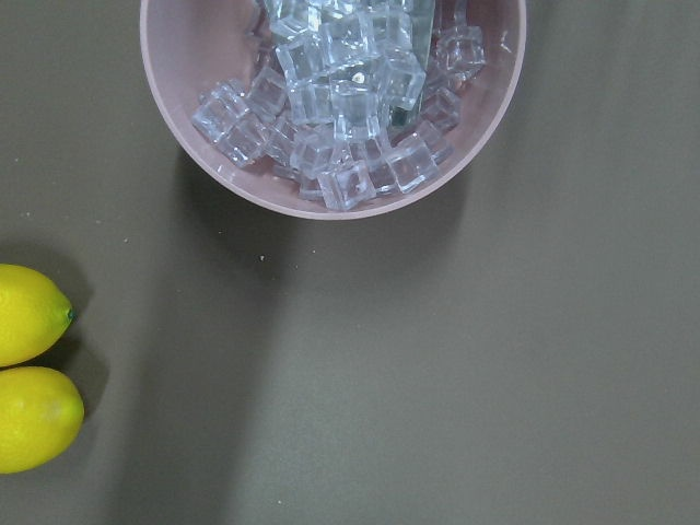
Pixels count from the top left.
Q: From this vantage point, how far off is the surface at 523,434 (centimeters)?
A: 35.9 cm
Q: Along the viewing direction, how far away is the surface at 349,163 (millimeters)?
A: 280 mm
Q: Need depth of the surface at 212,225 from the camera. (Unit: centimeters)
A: 35.8 cm
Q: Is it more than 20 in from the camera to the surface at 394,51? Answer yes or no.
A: no
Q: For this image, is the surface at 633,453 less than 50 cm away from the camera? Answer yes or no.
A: yes
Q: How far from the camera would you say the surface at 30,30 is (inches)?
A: 14.0 in
